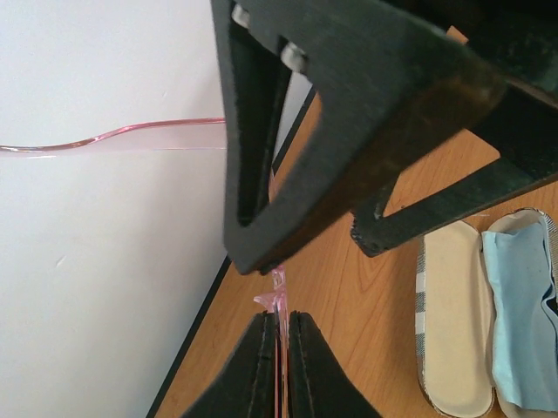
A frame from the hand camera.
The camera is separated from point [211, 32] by 43.8cm.
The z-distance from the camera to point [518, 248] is 27.5cm.
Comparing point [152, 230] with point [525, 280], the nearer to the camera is point [525, 280].
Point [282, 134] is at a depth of 56.1cm.
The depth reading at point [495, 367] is 24.9cm.
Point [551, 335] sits 22.6cm from the camera.
